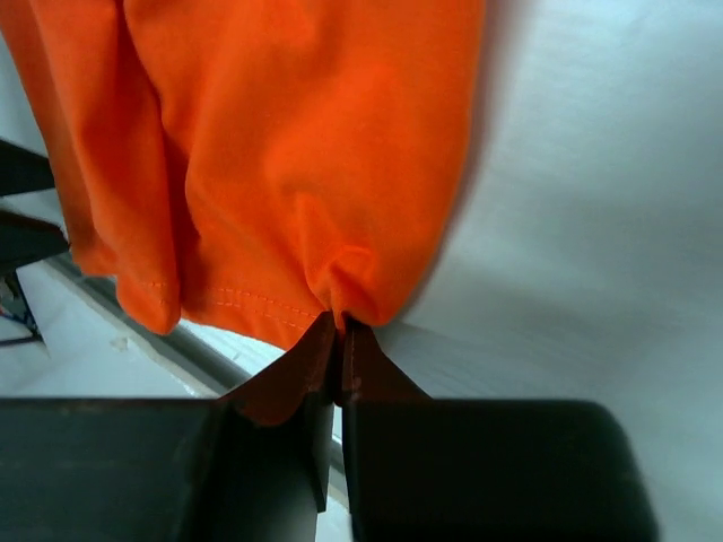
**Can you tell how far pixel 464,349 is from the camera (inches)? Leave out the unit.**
5.3

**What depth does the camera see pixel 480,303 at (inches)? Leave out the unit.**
4.8

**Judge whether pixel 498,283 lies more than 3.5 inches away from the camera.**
Yes.

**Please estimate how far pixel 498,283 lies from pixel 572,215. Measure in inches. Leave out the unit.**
1.0

